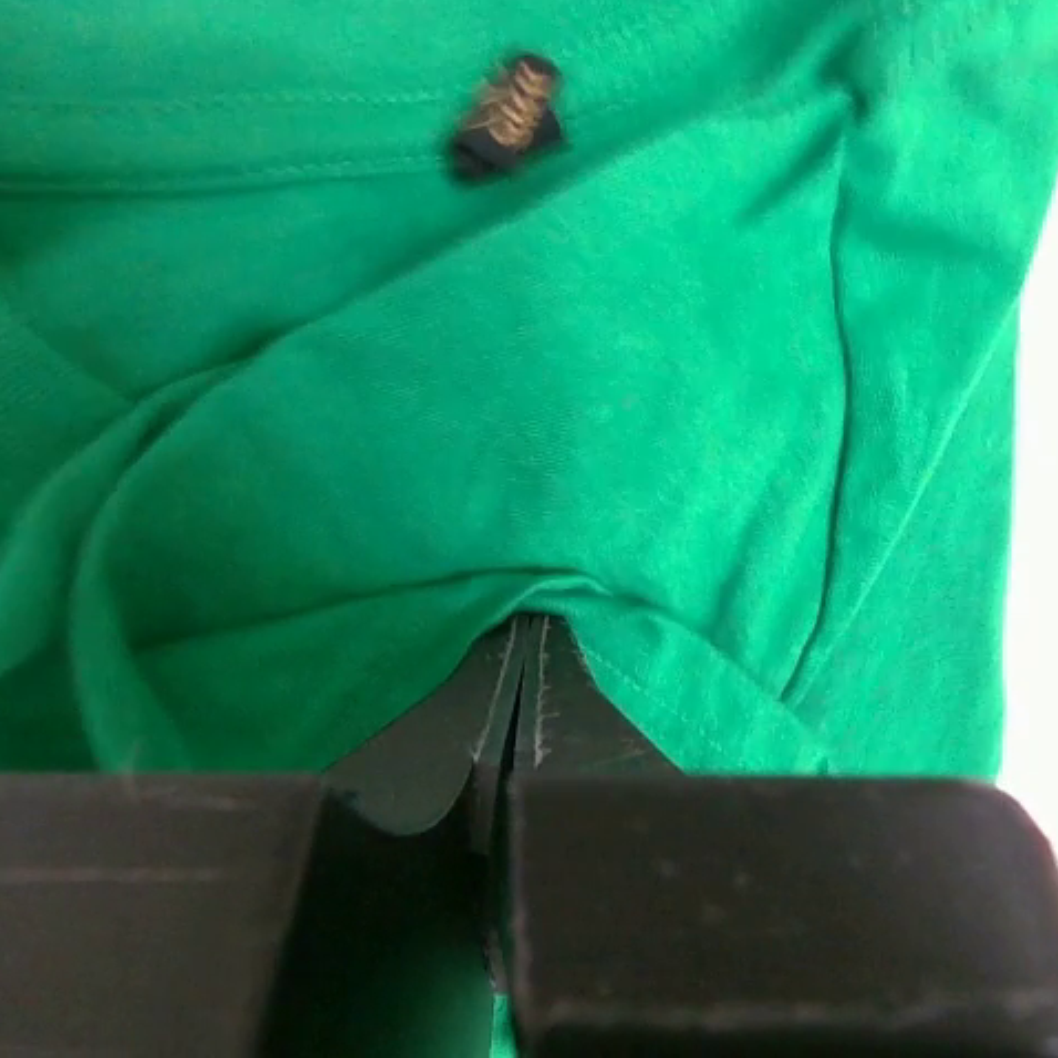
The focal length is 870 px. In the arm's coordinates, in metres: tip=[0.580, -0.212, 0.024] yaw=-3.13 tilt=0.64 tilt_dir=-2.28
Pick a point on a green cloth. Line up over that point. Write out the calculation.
Green cloth: pixel (534, 395)
Going straight down, the gripper lands at: (498, 597)
Gap right in the picture ≈ 0.002 m
Gap up in the picture ≈ 0.040 m
Picture right, in the arm's axes = (cos(yaw), sin(yaw)) = (cos(-3.13), sin(-3.13)) = (-1.000, -0.012)
Picture up, in the arm's axes = (-sin(yaw), cos(yaw)) = (0.012, -1.000)
Move = gap right · picture right + gap up · picture up = 0.002 · (-1.000, -0.012) + 0.040 · (0.012, -1.000) = (-0.002, -0.040) m
New position = tip + move = (0.580, -0.212) + (-0.002, -0.040) = (0.578, -0.252) m
Length of the move = √((-0.002)² + (-0.040)²) = 0.040 m
Lined up before moving (within 0.02 m)? 0.040 ≥ 0.02, so no
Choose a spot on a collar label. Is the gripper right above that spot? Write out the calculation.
Collar label: pixel (505, 111)
Going straight down, the gripper lands at: (498, 597)
Gap right in the picture ≈ 0.003 m
Gap up in the picture ≈ 0.081 m
Picture right, in the arm's axes = (cos(yaw), sin(yaw)) = (cos(-3.13), sin(-3.13)) = (-1.000, -0.012)
Picture up, in the arm's axes = (-sin(yaw), cos(yaw)) = (0.012, -1.000)
Move = gap right · picture right + gap up · picture up = 0.003 · (-1.000, -0.012) + 0.081 · (0.012, -1.000) = (-0.002, -0.081) m
New position = tip + move = (0.580, -0.212) + (-0.002, -0.081) = (0.578, -0.293) m
Length of the move = √((-0.002)² + (-0.081)²) = 0.081 m
Lined up (within 0.02 m)? 0.081 ≥ 0.02, so no
